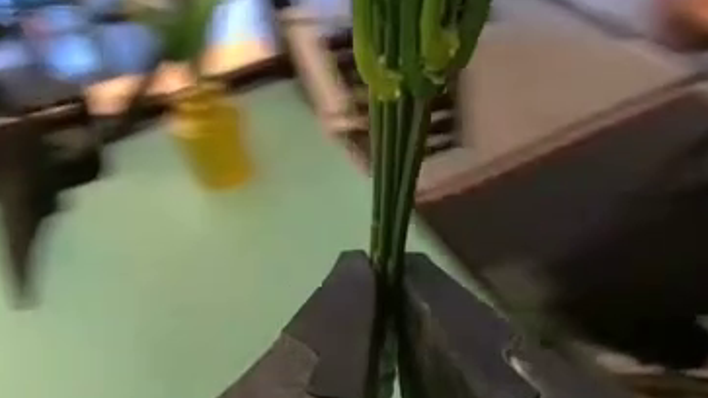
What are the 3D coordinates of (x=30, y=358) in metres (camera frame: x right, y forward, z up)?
(-0.267, 0.512, -0.131)

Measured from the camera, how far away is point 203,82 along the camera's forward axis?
59.7 centimetres

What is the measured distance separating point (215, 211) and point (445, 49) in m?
0.558

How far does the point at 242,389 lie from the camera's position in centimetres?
6.4

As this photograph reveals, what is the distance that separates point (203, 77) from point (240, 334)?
0.794 feet

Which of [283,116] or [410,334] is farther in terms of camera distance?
[283,116]

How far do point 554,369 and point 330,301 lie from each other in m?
0.030

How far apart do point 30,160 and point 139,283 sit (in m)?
0.315

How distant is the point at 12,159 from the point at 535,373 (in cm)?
25.8

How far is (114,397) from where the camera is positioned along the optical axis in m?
0.477

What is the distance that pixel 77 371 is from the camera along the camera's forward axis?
0.498 metres

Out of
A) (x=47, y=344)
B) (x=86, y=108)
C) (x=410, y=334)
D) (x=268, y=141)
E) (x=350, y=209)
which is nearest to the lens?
(x=410, y=334)

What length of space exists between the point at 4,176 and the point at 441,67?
0.775 feet

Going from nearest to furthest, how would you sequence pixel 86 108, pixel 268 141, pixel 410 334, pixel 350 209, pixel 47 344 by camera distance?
pixel 410 334
pixel 86 108
pixel 47 344
pixel 350 209
pixel 268 141

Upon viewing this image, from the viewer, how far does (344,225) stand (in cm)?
59.0

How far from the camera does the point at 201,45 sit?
52.9cm

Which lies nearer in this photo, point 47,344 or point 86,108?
point 86,108

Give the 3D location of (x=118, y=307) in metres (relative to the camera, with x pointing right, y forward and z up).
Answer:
(-0.205, 0.542, -0.094)

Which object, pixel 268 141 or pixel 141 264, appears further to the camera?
pixel 268 141

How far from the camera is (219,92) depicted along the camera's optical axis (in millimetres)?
619

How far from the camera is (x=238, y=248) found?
0.581 m

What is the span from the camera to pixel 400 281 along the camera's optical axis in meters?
0.096

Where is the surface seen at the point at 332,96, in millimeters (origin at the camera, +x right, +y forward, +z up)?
(-25, 711, 116)
